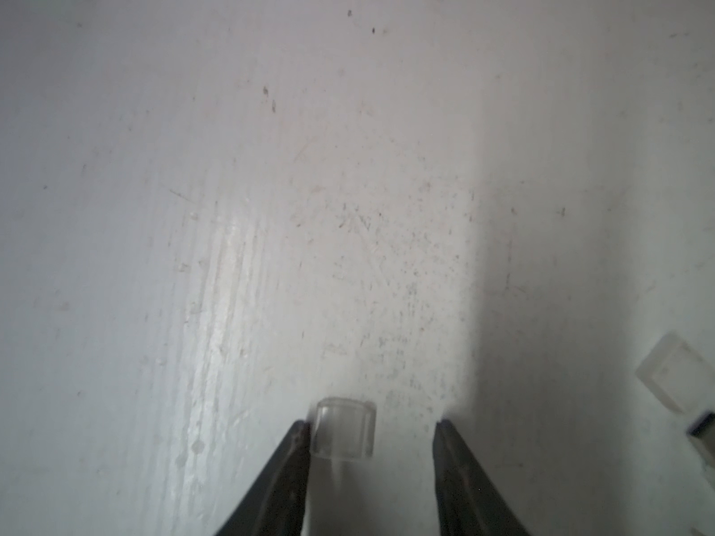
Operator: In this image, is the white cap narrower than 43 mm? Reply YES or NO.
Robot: YES
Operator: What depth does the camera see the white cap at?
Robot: 106 mm
